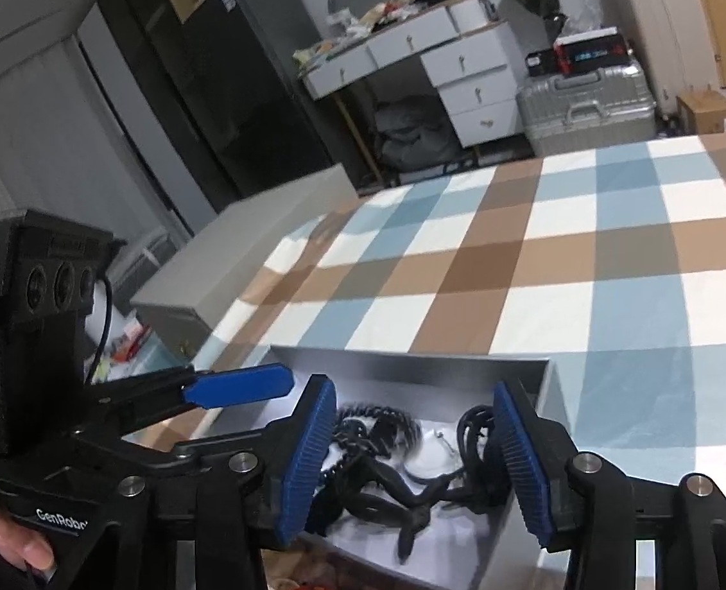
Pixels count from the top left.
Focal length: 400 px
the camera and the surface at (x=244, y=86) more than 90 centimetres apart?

yes

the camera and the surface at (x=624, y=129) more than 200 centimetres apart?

no

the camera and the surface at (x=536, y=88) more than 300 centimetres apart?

no

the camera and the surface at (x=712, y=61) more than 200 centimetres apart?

no

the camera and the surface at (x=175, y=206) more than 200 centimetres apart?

yes

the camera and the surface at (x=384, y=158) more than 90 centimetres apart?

yes

